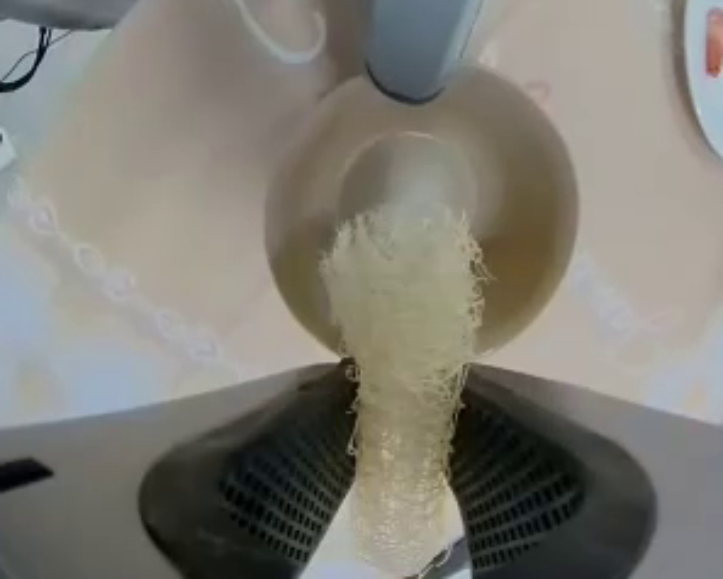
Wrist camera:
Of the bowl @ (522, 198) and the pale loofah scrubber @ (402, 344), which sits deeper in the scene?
bowl
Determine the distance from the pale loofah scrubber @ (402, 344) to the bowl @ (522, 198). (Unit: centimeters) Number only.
9.6
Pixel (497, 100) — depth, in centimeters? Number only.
12.2
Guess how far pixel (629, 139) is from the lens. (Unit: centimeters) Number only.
17.1
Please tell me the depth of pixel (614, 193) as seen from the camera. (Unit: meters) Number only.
0.185
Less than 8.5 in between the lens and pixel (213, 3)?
Yes
